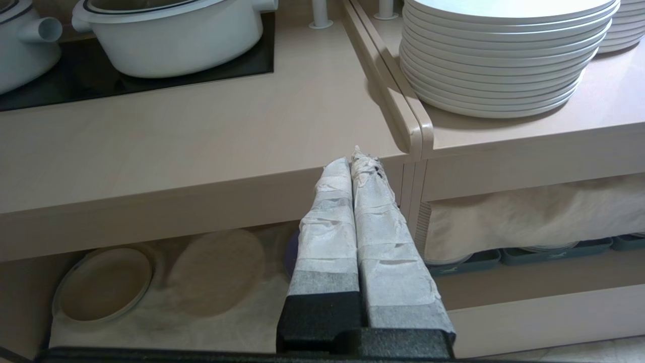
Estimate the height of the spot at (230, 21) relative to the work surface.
2.8 inches
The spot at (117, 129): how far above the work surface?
0.0 inches
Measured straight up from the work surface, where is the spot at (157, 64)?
1.4 inches
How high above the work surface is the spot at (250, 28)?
1.6 inches
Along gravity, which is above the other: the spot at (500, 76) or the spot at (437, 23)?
The spot at (437, 23)
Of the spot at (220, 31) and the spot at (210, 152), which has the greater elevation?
The spot at (220, 31)
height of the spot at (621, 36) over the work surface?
1.1 inches
